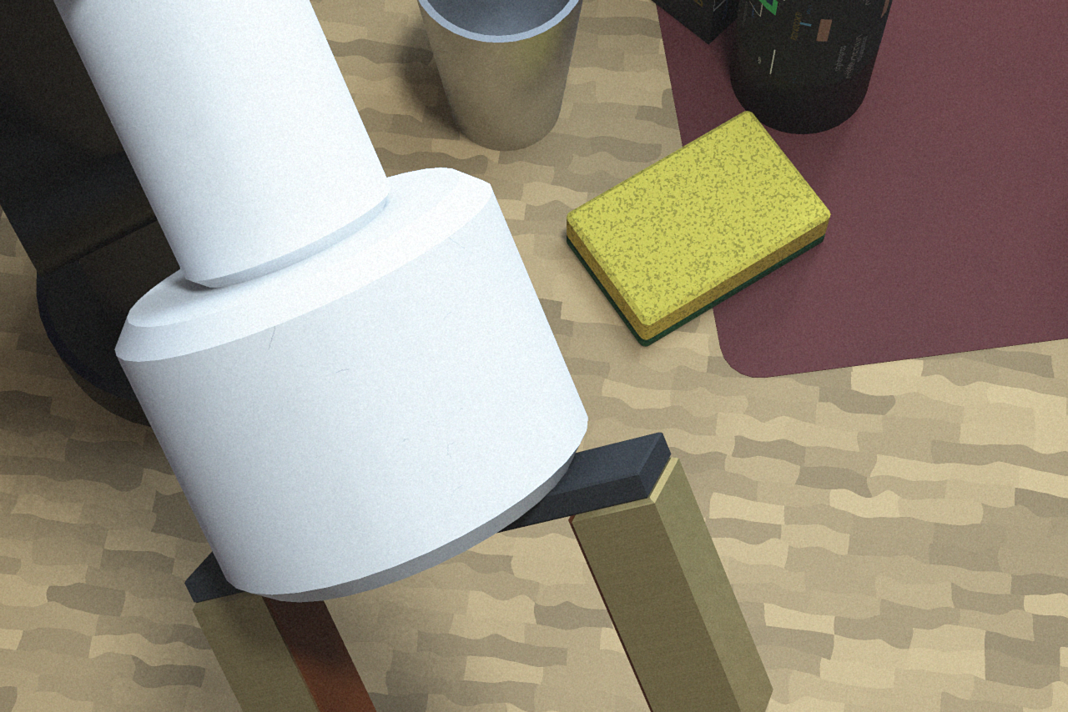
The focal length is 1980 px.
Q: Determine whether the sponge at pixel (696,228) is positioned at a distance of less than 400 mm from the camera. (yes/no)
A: no
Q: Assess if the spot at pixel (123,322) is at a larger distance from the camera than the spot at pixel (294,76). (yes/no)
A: yes
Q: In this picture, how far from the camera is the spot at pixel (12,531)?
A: 777 mm
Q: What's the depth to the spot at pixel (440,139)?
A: 844 mm
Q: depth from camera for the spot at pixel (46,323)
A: 776 mm
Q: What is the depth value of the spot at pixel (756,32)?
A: 792 mm
